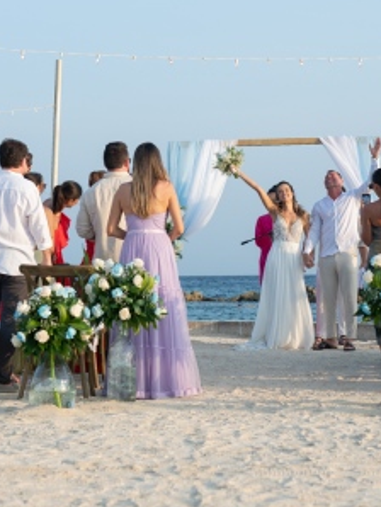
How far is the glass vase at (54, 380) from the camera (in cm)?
667.2
